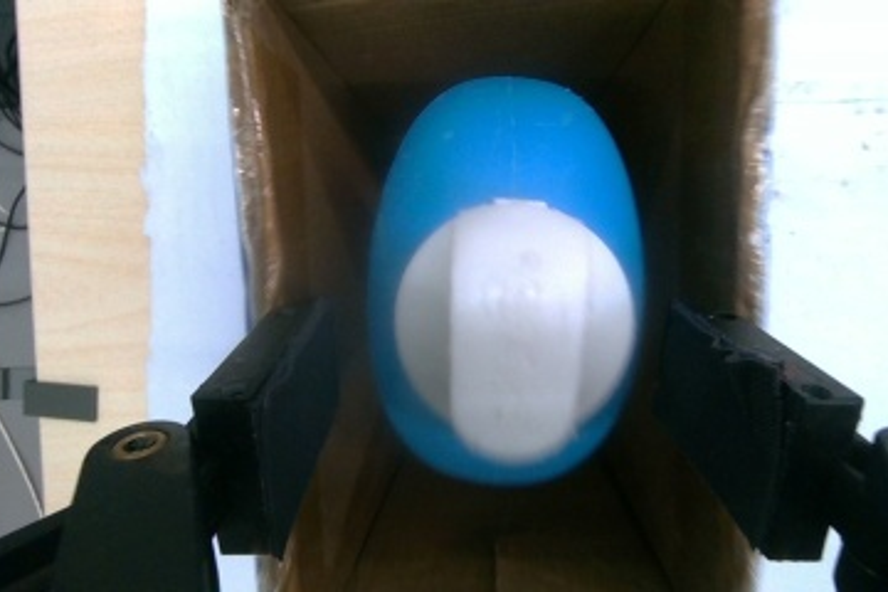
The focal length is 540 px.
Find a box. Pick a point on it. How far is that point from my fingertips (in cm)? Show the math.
Where the fingertips would meet: pixel (490, 332), depth ~ 11.4 cm
Box: pixel (341, 65), depth ~ 15.2 cm
Forward = object depth - fingertip depth = 15.2 - 11.4 = 3.8 cm
Right of the fingertips ~ -3.9 cm
Down from the fingertips ~ -7.3 cm
Total distance = sqrt(forward**2 + right**2 + down**2) = sqrt(3.8**2 + (-3.9)**2 + (-7.3)**2) = 9.1 cm
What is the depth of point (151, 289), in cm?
28.5
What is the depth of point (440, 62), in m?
0.157
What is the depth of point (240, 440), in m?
0.066
